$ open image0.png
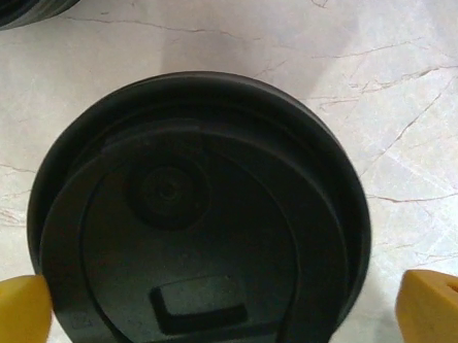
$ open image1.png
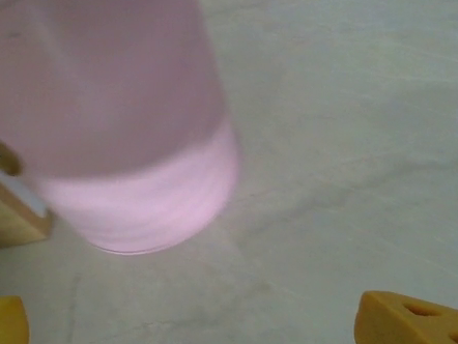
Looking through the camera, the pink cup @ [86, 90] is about five inches away.
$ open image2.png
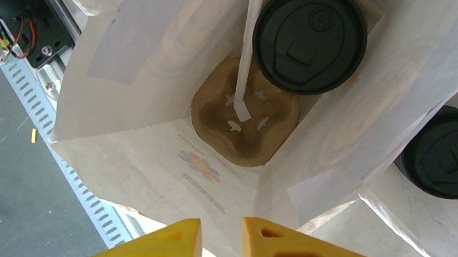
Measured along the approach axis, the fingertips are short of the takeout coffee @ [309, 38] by seven inches.
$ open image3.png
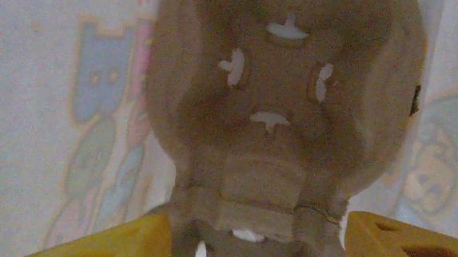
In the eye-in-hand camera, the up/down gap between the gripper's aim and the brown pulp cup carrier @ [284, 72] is one inch up.
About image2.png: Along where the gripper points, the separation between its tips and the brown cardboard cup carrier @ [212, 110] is eleven inches.
